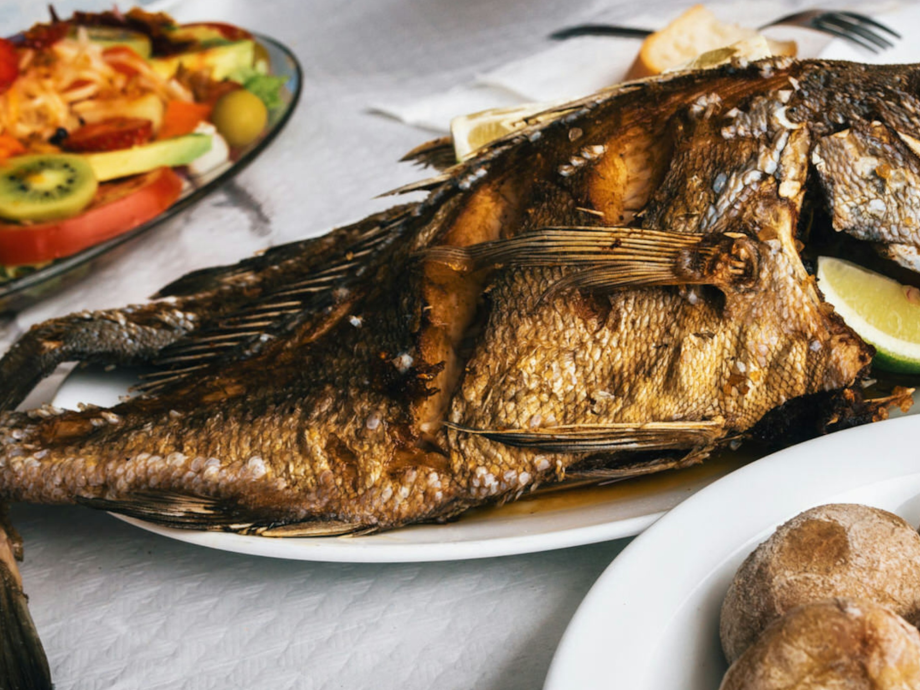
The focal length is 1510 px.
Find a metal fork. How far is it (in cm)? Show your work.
Location: (805, 18)
Edge pixels: (548, 37), (898, 34)
Apparent span = sqrt((898 - 548)**2 + (37 - 34)**2) = 350 px
Real span ~ 15.7 cm
Depth = focal length * real span / apparent span = 1510 * 15.7 / 350 = 67.7 cm
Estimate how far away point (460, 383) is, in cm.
41.6
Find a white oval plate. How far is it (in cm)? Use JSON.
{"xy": [574, 504], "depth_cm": 42.4}
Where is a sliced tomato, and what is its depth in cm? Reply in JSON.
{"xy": [72, 229], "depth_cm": 59.3}
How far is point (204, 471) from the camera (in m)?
0.417
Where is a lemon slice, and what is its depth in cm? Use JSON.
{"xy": [895, 319], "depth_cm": 43.0}
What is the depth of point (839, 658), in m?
0.302
